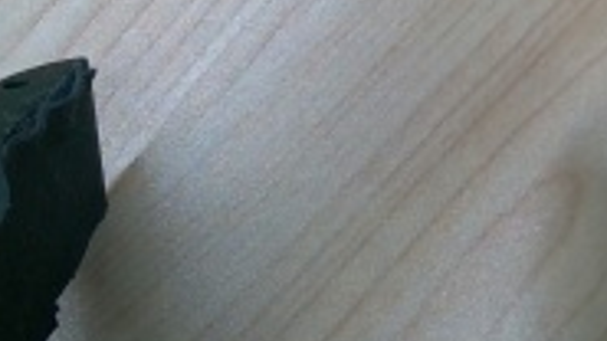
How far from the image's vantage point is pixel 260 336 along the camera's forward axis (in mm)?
96

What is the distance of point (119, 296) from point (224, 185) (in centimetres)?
2.1

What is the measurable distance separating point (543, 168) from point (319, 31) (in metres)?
0.04

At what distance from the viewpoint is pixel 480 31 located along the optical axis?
4.37 inches

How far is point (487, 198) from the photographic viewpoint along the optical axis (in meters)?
0.10

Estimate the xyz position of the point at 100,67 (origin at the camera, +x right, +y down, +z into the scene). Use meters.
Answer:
(-0.031, -0.016, 0.110)

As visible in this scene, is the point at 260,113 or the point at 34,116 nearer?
the point at 34,116

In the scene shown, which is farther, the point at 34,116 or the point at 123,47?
the point at 123,47

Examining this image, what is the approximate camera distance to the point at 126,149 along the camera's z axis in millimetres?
106

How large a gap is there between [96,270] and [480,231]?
0.175ft

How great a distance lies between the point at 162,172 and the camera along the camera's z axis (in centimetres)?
10.4

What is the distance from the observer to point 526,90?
0.352 ft

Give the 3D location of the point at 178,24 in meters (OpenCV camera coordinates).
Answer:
(-0.020, -0.023, 0.113)

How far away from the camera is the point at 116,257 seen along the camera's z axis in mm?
100

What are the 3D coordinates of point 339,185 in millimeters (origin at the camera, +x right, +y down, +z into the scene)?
(5, 2, 103)

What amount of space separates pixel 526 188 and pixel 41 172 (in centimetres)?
6.5

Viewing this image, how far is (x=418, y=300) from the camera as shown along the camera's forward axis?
9.7cm

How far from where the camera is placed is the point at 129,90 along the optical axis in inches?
4.29

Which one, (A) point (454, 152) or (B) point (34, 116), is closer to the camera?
(B) point (34, 116)

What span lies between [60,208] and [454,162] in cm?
5.4
